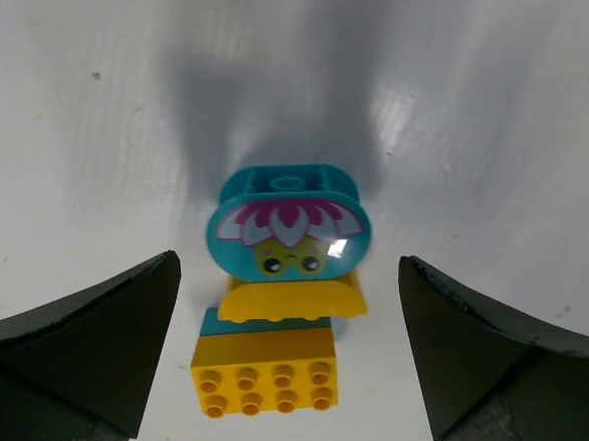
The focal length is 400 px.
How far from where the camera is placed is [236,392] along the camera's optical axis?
17.5 centimetres

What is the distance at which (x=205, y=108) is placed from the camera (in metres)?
0.157

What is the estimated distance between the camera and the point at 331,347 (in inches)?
6.85

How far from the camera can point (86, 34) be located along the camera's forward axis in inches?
5.67

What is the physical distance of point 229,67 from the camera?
149mm

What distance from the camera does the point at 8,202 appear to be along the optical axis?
0.175 meters

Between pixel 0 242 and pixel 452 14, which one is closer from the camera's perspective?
pixel 452 14

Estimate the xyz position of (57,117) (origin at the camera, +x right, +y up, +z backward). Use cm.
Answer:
(-9.5, 4.1, -15.8)

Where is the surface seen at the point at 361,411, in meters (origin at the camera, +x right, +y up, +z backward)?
(0.041, -0.117, -0.241)

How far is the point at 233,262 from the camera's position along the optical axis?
0.153 meters

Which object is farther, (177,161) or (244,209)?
(177,161)

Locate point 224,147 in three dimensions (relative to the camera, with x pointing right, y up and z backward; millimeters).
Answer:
(-29, 30, -164)

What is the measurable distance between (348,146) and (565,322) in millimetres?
158

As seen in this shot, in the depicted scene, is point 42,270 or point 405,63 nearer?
point 405,63

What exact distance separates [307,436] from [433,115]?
0.209 m

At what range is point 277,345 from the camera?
0.176 meters

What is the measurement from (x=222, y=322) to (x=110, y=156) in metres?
0.091

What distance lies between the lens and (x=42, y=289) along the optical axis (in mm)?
197

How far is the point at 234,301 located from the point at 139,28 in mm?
109

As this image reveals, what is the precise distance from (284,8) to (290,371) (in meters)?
0.144
